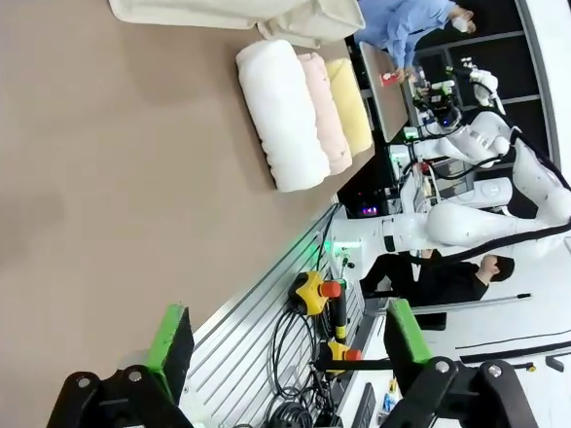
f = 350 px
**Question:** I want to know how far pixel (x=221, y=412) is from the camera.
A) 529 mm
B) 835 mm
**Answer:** A

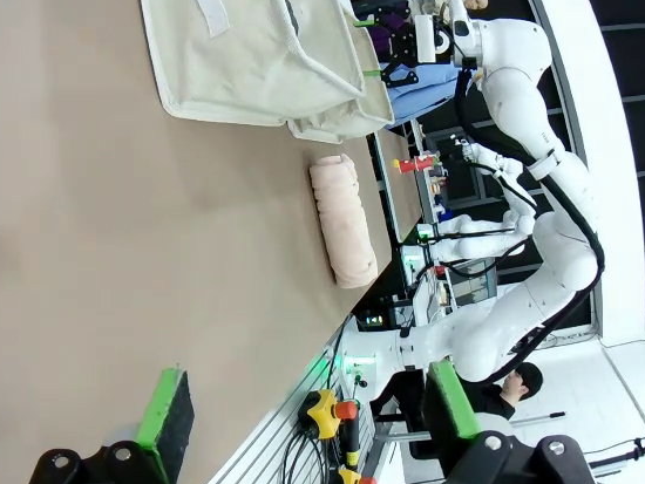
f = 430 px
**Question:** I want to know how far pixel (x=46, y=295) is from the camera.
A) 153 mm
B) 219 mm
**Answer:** B

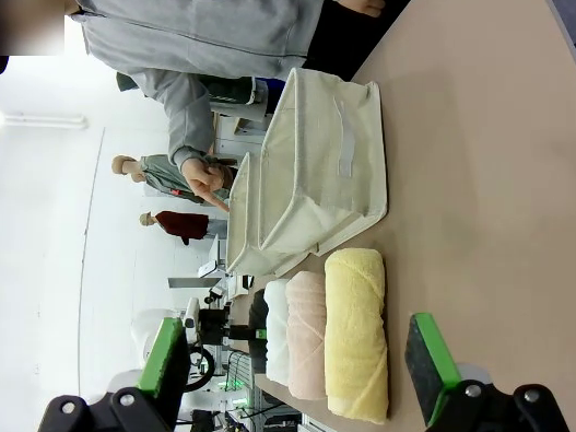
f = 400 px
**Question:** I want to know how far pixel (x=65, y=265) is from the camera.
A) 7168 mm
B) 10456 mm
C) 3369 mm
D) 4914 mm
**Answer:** D

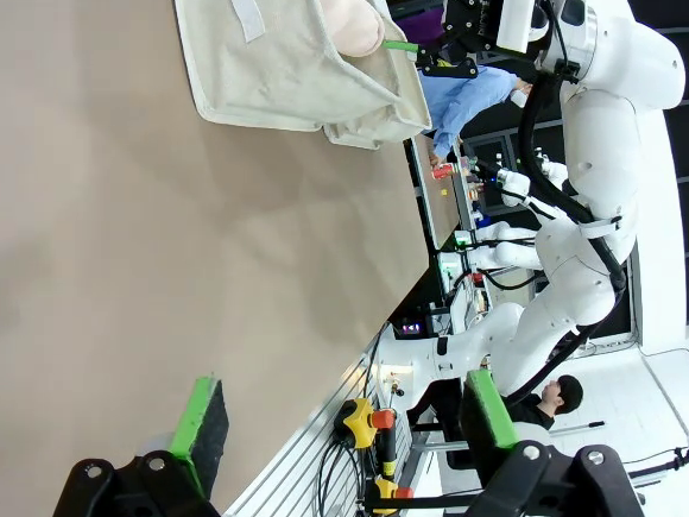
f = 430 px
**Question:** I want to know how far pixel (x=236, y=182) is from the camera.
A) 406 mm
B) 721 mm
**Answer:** A

